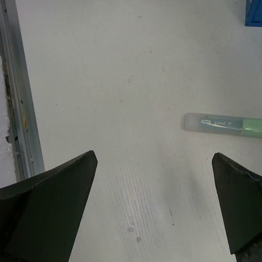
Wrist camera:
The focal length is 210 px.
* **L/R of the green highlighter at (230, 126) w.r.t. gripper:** Right.
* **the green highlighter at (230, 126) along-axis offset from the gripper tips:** 10 cm.
